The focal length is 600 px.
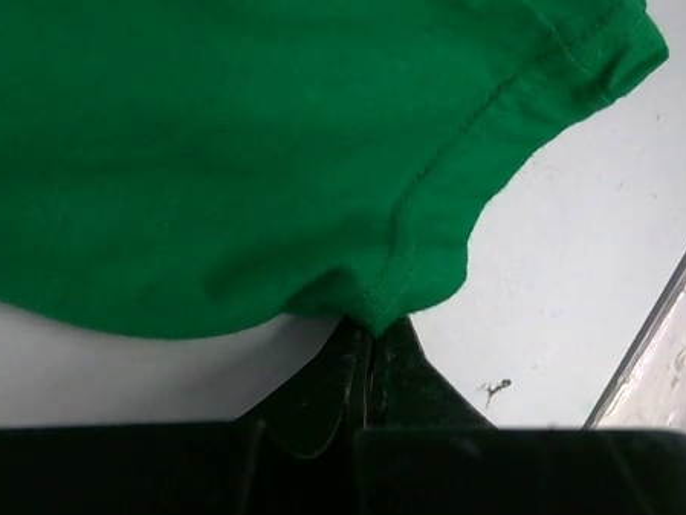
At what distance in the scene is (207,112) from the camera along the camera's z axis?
107 mm

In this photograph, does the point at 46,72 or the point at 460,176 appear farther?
the point at 460,176

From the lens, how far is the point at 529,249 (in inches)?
7.34

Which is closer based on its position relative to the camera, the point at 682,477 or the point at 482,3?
the point at 682,477

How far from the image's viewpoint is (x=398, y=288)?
0.14 meters

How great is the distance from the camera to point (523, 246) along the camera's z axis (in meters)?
0.18

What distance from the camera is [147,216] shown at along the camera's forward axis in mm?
110

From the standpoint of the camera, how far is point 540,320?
0.20 metres

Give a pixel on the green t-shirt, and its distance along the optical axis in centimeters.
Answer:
(217, 92), 10.7 centimeters

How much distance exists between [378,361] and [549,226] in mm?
107

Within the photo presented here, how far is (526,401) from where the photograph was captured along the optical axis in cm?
21.1

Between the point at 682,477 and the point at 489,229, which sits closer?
the point at 682,477

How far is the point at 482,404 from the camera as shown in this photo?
19.5cm

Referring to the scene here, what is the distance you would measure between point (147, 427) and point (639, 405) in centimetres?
28.0

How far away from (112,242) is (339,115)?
49 millimetres

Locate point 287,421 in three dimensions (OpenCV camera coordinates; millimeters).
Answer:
(-7, 22, 80)

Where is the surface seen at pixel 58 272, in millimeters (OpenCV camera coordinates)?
(-47, 3, 104)

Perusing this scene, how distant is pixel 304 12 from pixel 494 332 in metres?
0.12
